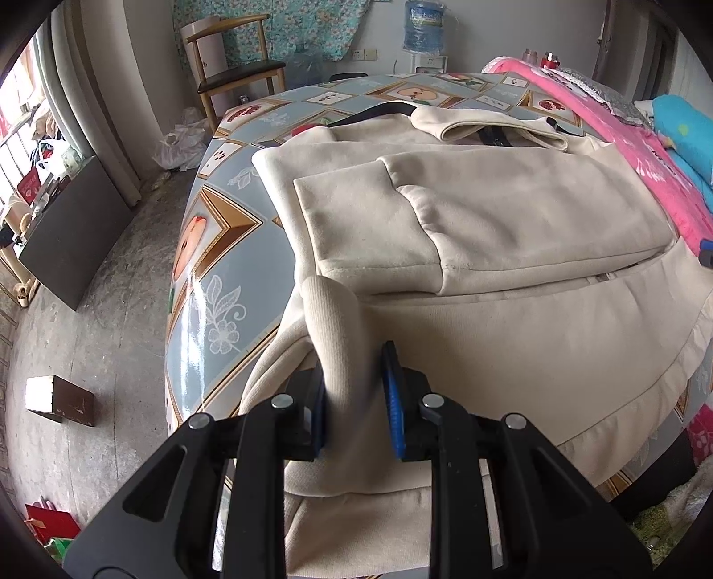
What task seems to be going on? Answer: A gripper is folding or arranging a beige garment on a table.
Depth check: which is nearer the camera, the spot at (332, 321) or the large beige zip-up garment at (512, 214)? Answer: the spot at (332, 321)
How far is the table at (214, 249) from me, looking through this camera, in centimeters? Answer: 19.2 cm
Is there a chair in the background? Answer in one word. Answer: Yes
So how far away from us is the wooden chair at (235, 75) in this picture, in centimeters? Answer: 86.9 cm
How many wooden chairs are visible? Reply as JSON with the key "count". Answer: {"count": 1}
